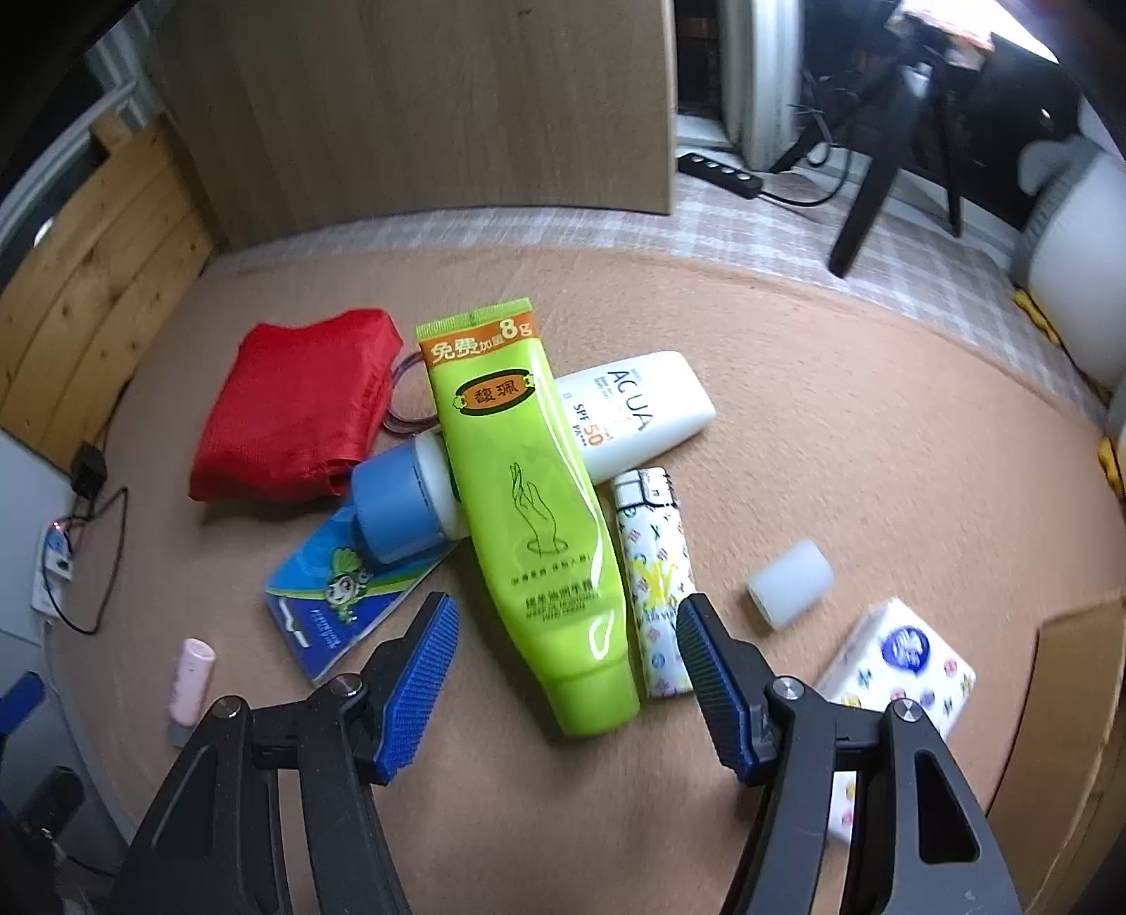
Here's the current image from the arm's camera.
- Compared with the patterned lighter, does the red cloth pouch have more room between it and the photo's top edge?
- no
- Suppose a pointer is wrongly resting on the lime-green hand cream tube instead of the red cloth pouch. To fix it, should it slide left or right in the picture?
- left
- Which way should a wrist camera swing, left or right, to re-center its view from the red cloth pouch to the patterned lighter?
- right
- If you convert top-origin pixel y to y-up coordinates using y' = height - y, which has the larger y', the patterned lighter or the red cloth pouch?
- the red cloth pouch
